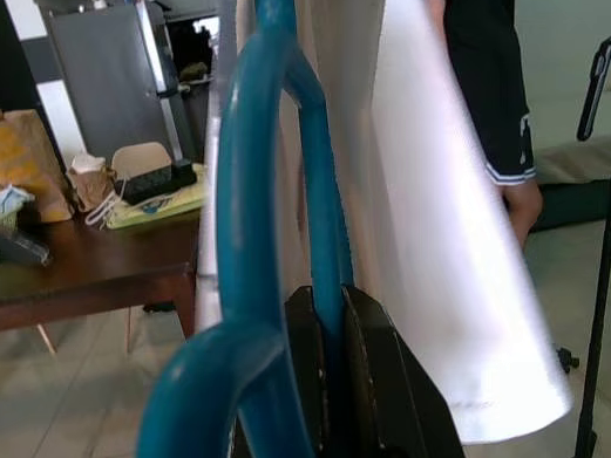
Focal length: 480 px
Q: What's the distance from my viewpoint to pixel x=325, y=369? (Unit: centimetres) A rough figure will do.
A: 7 cm
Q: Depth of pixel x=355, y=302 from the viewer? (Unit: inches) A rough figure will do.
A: 3 in
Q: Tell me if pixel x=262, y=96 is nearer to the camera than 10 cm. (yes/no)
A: Yes
